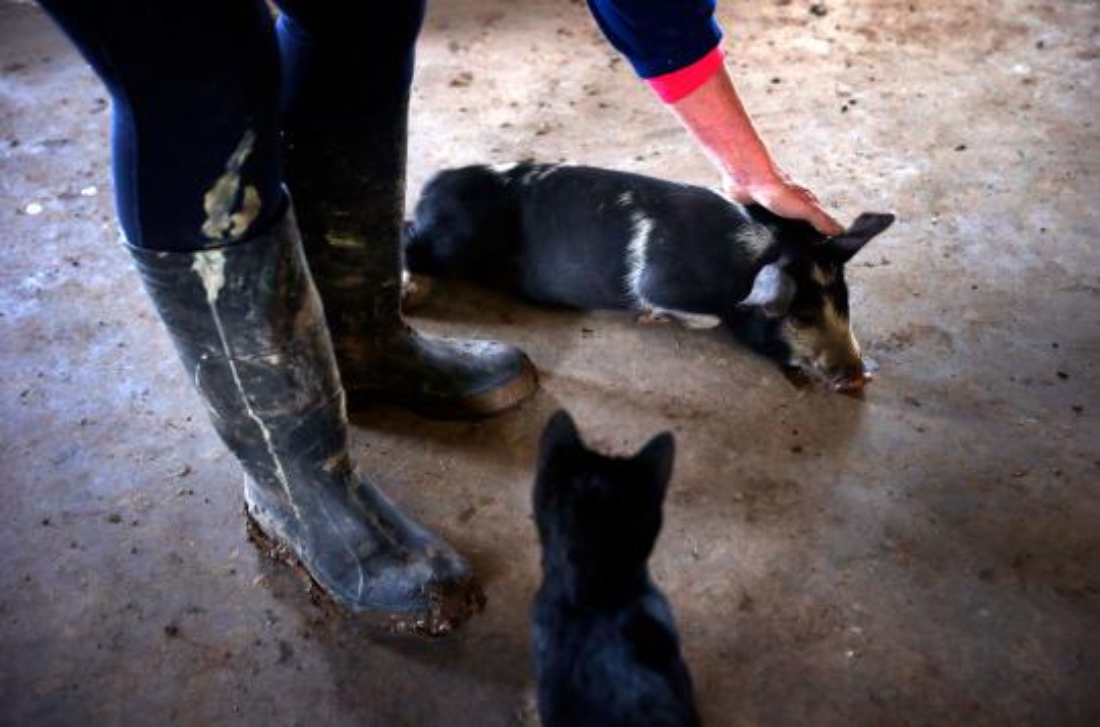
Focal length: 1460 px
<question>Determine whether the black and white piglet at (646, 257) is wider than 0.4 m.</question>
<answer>no</answer>
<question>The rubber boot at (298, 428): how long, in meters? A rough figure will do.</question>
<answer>Somewhere around 0.4 m.</answer>
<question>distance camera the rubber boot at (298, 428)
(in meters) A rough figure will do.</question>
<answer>I'd estimate 1.3 m.</answer>
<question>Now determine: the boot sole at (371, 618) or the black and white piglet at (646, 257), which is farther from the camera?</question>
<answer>The black and white piglet, I'd say.</answer>
